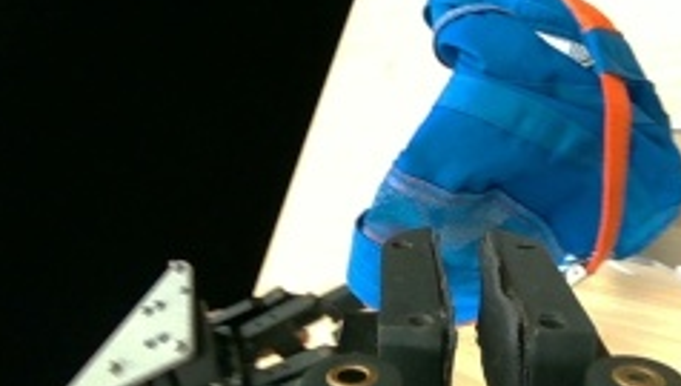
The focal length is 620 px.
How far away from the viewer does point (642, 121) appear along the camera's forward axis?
23.5cm

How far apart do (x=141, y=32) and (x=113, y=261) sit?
0.460 m

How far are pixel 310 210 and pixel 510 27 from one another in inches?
17.38

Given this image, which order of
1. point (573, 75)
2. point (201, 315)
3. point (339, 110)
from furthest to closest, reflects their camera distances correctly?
point (339, 110), point (201, 315), point (573, 75)

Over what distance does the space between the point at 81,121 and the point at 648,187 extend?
118.4cm

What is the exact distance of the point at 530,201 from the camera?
0.761 feet

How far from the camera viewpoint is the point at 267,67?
1419 millimetres

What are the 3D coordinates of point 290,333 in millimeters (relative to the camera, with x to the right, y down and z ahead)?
(-30, 87, 383)

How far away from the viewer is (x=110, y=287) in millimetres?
1319

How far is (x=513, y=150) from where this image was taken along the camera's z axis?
219 mm

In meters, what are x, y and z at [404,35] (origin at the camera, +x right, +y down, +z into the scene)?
(0.064, -0.150, 0.607)

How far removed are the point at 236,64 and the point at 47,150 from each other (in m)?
0.409

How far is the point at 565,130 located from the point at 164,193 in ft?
3.980

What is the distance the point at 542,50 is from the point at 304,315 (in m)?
0.224

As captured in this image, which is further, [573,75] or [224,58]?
[224,58]

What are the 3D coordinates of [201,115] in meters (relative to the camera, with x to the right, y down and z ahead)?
(-0.286, -0.160, 1.360)

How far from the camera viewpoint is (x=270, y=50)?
4.641 feet

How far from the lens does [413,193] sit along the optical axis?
0.772 ft

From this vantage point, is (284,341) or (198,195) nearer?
(284,341)

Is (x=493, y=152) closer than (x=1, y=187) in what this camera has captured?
Yes

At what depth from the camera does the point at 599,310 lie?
0.345 metres

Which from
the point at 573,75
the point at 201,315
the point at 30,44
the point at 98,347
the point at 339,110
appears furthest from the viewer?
the point at 98,347

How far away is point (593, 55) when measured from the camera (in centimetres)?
22.1
